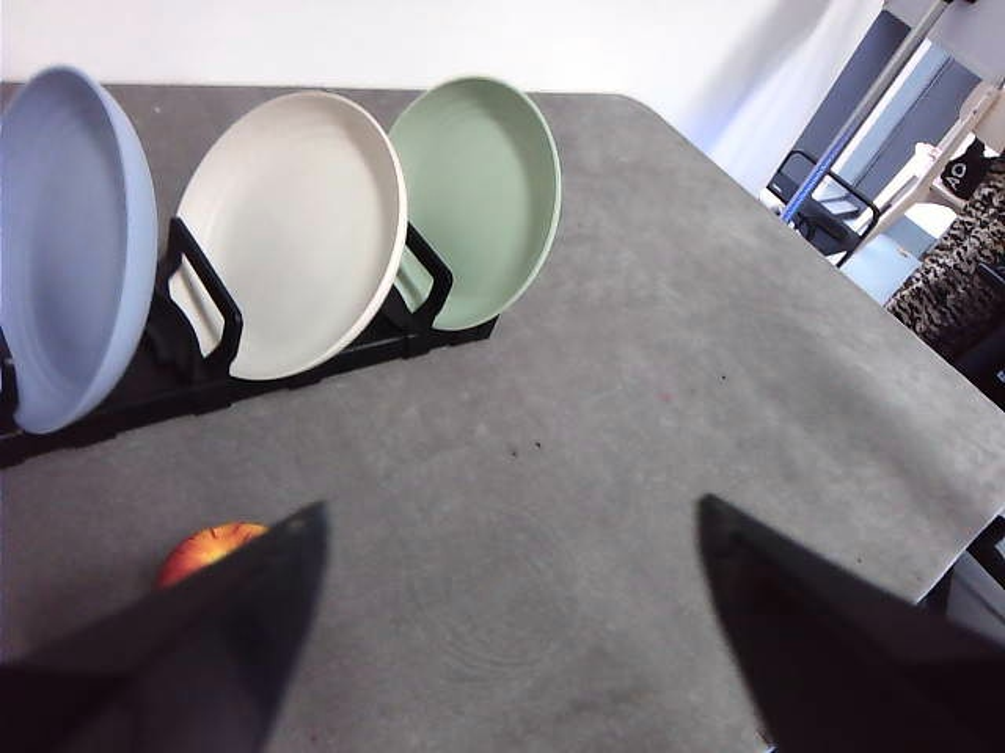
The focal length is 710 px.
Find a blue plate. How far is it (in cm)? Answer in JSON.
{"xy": [63, 236], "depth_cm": 43.2}
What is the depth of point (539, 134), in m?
0.542
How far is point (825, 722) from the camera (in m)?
0.092
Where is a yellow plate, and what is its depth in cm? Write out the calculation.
Pixel: (291, 234)
Edges: (222, 371), (356, 103)
Size in pixels = √((356 − 222)² + (371 − 103)²) = 300 px
True size ≈ 20.0 cm
Depth = focal length × true size ÷ size in pixels = 710 × 20.0 ÷ 300 = 47.3 cm
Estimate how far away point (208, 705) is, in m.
0.090
